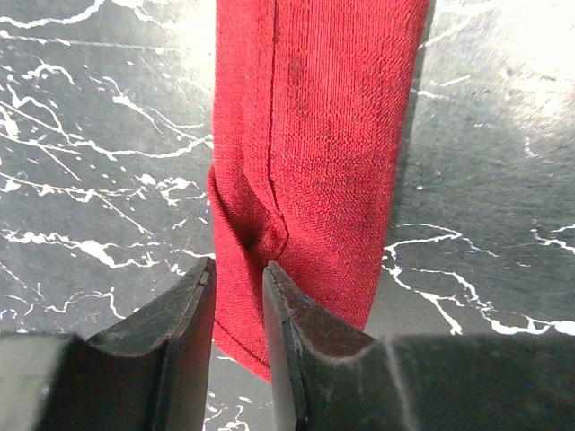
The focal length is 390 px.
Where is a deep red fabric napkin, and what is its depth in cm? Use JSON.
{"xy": [315, 57], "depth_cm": 12.6}
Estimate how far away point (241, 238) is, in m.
0.153
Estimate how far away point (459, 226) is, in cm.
16.6
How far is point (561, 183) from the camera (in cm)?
14.8
